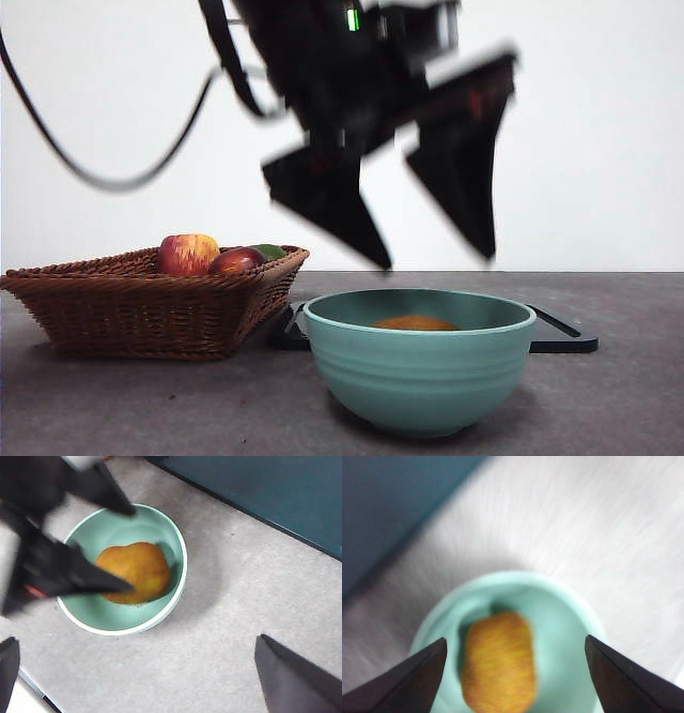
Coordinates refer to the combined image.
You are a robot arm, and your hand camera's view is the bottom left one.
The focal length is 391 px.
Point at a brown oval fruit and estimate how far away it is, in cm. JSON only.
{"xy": [132, 572], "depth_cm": 33.4}
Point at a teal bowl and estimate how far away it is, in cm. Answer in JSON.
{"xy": [80, 613], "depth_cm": 34.3}
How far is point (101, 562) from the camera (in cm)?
35.0
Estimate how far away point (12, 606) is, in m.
0.24
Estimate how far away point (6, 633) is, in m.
0.40
